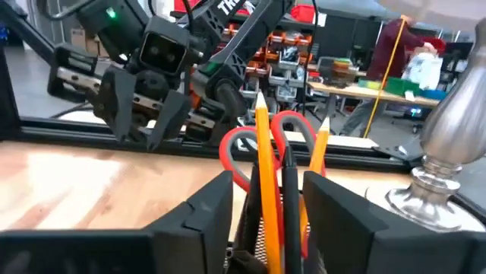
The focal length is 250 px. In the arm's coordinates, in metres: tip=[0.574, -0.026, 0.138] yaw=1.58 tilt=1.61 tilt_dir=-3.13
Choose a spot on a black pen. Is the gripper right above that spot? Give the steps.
Black pen: at (288, 190)
Going straight down, the gripper lands at: (254, 262)
Offset right in the picture: about 0.016 m
Offset up in the picture: about 0.021 m
Picture right, in the arm's axes = (cos(yaw), sin(yaw)) = (cos(1.58), sin(1.58)) = (-0.009, 1.000)
Picture up, in the arm's axes = (-sin(yaw), cos(yaw)) = (-1.000, -0.009)
Move = offset right * picture right + offset up * picture up = 0.016 * (-0.009, 1.000) + 0.021 * (-1.000, -0.009) = (-0.021, 0.016) m
Goal = tip + move = (0.574, -0.026) + (-0.021, 0.016) = (0.553, -0.010) m
Distance to move = sqrt((-0.021)^2 + 0.016^2) = 0.026 m
Lined up (within 0.02 m)? 0.026 >= 0.02, so no
